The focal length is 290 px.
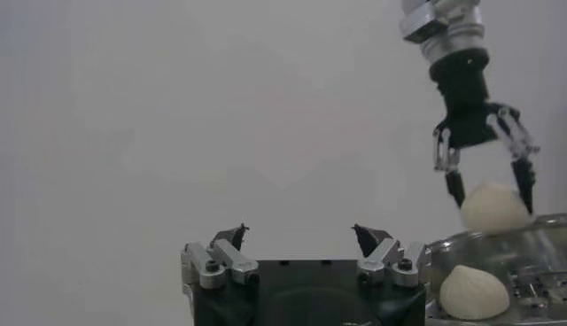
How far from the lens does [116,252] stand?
0.556m

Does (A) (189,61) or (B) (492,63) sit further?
(B) (492,63)

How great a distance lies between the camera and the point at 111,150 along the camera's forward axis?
1.853ft

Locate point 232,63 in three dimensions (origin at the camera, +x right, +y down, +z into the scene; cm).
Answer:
(-11.0, -21.2, 61.1)

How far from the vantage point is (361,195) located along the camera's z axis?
0.646 meters

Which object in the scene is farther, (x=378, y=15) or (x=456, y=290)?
(x=378, y=15)

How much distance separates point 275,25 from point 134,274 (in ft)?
1.916

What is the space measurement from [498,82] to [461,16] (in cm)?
51.8

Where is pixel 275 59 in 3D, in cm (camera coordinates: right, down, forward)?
(-2.1, -22.5, 62.7)

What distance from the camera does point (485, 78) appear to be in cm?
72.8

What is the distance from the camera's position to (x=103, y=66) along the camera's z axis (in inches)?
22.39

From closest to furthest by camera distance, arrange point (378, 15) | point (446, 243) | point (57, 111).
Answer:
point (446, 243) → point (57, 111) → point (378, 15)

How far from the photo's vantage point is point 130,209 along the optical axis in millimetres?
565

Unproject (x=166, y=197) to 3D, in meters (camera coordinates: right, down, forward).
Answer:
(-0.234, 0.067, 0.577)

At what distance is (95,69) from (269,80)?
345mm

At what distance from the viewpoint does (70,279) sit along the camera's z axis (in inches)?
21.21

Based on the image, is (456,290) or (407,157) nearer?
(456,290)

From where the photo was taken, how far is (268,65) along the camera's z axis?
625 mm

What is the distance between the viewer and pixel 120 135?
22.38 inches

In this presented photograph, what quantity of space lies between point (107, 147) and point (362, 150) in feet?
1.732

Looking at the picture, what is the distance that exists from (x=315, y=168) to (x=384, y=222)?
198 millimetres

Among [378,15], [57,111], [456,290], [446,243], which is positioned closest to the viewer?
[456,290]

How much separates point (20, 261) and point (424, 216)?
81.6cm
